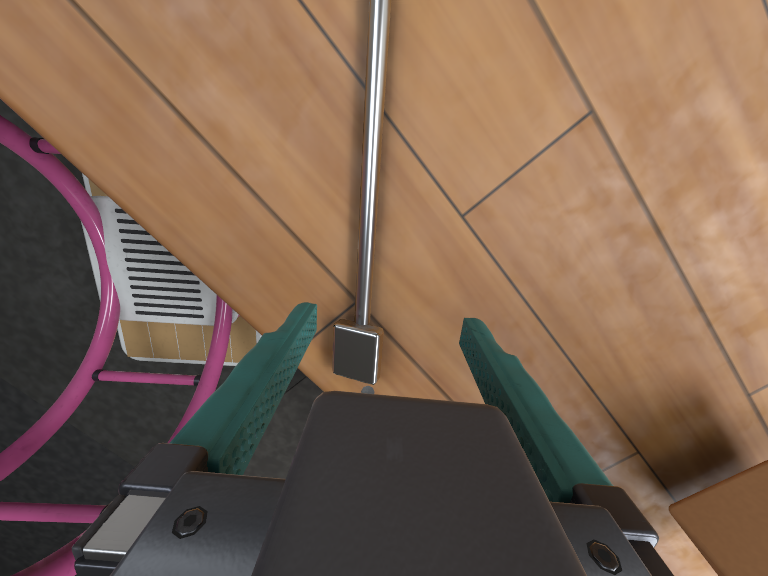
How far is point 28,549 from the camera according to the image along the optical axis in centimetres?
175.3

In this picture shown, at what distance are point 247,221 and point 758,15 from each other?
43.3 cm

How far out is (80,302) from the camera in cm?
121.2

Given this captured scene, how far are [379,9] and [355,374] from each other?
298 mm

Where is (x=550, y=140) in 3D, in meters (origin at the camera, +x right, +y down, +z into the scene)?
(0.140, -0.124, 0.251)

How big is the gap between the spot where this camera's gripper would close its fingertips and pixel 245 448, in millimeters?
97

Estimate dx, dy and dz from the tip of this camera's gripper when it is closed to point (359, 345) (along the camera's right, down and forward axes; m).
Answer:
(-0.027, 0.035, 0.119)

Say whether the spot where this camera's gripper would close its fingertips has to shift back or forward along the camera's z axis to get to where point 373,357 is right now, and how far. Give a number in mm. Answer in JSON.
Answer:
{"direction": "forward", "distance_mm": 118}

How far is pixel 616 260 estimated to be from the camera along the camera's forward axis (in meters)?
0.28

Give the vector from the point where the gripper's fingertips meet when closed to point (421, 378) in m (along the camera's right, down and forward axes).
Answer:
(0.039, 0.080, 0.163)

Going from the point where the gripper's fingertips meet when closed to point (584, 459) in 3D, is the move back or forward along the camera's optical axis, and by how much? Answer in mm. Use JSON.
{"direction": "back", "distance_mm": 88}

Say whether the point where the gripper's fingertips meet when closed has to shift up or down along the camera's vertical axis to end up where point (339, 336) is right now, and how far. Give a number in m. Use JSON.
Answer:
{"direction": "down", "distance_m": 0.027}

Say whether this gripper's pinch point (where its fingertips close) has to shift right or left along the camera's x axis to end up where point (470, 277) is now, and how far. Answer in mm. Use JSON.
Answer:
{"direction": "right", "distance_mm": 82}

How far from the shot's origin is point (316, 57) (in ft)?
0.76

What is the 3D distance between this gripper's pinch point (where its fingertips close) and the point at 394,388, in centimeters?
19.2

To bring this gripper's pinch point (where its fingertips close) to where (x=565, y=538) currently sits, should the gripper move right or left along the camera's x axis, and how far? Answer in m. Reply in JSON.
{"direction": "right", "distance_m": 0.016}

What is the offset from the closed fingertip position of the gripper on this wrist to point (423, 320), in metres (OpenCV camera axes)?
(0.038, 0.013, 0.140)

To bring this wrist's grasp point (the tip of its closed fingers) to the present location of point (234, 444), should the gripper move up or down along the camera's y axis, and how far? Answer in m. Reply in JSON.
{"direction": "down", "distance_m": 0.020}

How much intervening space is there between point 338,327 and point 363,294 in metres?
0.04

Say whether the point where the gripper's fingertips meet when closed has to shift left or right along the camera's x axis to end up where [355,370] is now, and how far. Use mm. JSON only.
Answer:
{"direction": "left", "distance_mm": 31}
